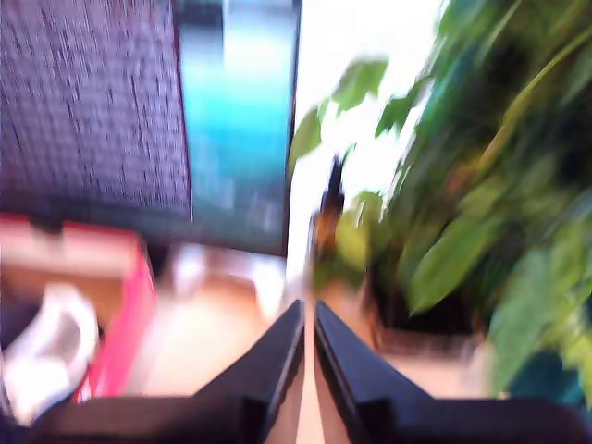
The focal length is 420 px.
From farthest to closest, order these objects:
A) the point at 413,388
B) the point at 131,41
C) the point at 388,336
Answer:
the point at 388,336 → the point at 131,41 → the point at 413,388

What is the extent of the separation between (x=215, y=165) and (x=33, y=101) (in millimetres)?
175

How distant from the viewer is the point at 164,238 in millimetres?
478

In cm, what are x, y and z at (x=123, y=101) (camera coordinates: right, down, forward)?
(-15.8, -10.8, 37.6)

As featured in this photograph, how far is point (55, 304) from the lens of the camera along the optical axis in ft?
1.380

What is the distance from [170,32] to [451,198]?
0.907ft

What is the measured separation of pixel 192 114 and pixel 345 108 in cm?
14.5

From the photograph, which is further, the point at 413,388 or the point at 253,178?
the point at 253,178

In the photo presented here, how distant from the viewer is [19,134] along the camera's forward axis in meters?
0.418

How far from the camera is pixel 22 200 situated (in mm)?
474

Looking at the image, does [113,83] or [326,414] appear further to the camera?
[113,83]

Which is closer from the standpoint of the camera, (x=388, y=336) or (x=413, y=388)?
(x=413, y=388)

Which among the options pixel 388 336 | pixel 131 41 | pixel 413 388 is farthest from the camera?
pixel 388 336

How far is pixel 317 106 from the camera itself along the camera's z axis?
0.380 meters

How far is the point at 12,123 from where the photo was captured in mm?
411

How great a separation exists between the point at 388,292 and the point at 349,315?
0.199 feet

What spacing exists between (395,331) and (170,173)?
0.308 m

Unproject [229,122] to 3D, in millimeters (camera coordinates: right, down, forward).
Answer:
(-63, -88, 373)

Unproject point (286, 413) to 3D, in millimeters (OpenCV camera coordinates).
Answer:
(-3, 42, 92)

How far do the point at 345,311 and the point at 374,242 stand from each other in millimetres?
153

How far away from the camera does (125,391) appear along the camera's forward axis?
18.20 inches

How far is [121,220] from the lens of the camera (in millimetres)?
470

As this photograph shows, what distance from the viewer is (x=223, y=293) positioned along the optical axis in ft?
1.861
